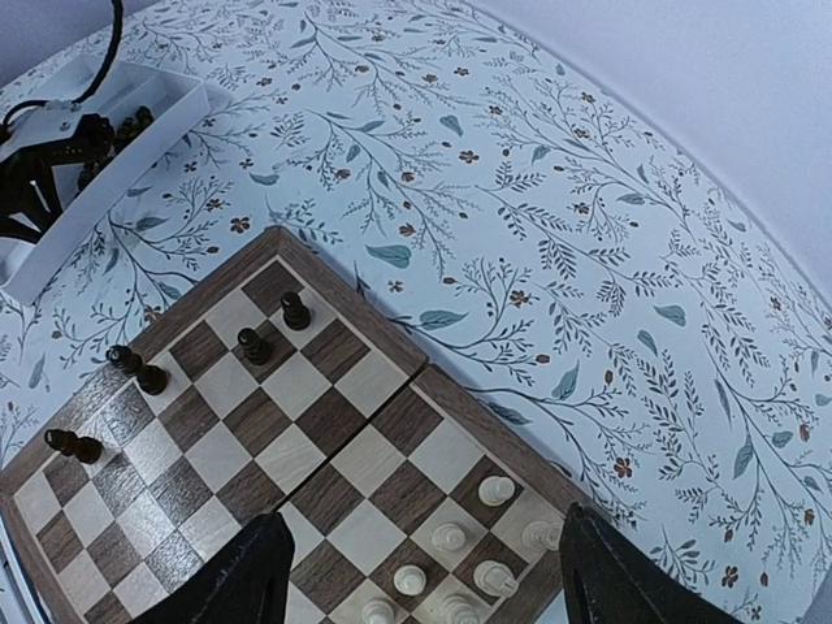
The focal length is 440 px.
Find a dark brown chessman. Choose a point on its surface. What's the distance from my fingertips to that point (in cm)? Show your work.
Where the fingertips would meet: at (424, 535), depth ≈ 9.3 cm
Dark brown chessman: at (295, 312), depth ≈ 24.7 cm
Ahead = object depth − fingertip depth = 24.7 − 9.3 = 15.4 cm
Right of the fingertips ≈ -7.1 cm
Down from the fingertips ≈ -5.0 cm
Straight-line distance = √(ahead² + right² + down²) = √(15.4² + (-7.1)² + (-5.0)²) = 17.7 cm
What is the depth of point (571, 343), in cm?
29.5
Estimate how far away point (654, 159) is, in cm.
40.0
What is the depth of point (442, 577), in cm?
19.9
